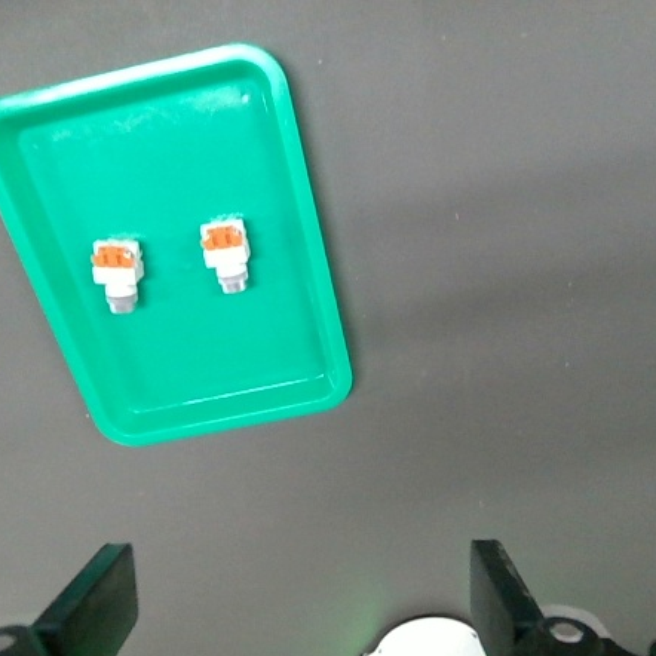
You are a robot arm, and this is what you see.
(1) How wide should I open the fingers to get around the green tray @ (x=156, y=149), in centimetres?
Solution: The width across the green tray @ (x=156, y=149) works out to 26.2 cm.
